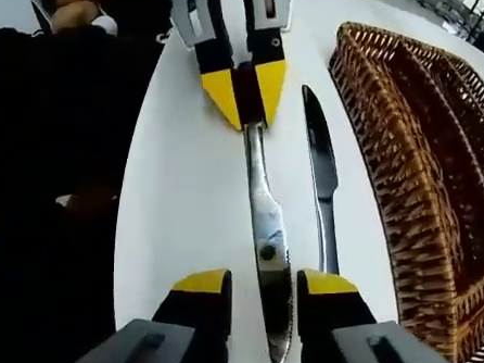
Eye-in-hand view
Input: Is the knife at pixel [266, 213]'s width under 4 centimetres? Write 1 for yes and 0 for no.
Output: 1
Input: Please tell me the depth of the brown wicker basket at pixel [451, 122] as seen from the camera.
Output: 14.9 centimetres
